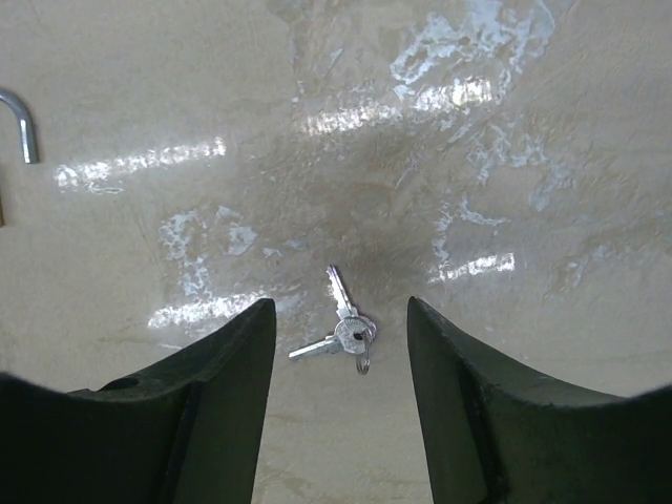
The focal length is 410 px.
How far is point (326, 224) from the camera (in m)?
0.195
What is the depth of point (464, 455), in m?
0.077
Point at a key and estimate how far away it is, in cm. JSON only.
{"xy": [330, 345], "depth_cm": 21.1}
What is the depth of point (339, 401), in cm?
21.9
